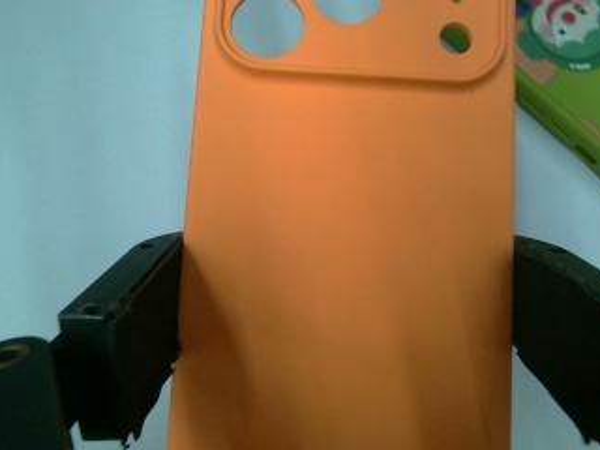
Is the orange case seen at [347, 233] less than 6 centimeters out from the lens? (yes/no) no
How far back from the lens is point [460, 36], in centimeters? 8.8 centimeters
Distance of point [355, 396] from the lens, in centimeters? 7.7 centimeters
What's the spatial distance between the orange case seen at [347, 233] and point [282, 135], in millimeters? 24 millimeters
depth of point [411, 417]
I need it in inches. 3.0 inches
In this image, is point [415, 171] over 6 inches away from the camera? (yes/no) no
